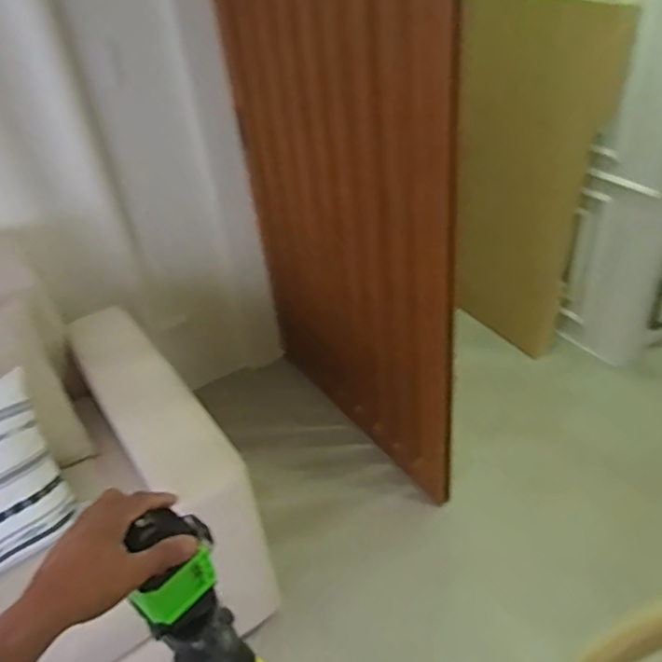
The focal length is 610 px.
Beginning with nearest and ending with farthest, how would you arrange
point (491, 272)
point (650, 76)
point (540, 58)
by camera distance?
point (650, 76) → point (540, 58) → point (491, 272)

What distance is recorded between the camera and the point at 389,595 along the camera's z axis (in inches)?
76.80

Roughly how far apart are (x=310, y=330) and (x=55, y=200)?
951 millimetres

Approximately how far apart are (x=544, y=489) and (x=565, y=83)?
4.699 ft

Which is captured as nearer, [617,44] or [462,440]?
[617,44]

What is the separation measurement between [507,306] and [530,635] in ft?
3.88

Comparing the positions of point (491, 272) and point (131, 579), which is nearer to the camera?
point (131, 579)

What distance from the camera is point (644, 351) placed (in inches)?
84.32

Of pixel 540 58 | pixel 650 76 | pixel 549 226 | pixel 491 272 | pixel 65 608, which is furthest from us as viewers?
pixel 491 272

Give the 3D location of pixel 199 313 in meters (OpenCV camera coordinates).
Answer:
(-0.491, -0.064, 2.257)

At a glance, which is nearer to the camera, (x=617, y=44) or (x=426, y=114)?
(x=426, y=114)

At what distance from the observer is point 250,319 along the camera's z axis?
230.1 cm

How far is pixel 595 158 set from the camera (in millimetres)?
1856

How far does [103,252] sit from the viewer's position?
2.08m

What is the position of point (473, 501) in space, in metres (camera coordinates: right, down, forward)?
(0.561, 0.671, 2.392)

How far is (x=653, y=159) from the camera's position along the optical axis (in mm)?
1759

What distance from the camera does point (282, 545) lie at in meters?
1.87

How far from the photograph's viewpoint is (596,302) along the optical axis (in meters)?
2.13

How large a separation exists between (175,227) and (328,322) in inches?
26.18

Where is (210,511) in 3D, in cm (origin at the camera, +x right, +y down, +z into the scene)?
(-24.7, 36.9, 124.0)

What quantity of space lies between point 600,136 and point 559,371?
2.924 ft

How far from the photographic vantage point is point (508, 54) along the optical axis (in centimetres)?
193.8

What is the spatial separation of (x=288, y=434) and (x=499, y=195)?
1.15 metres
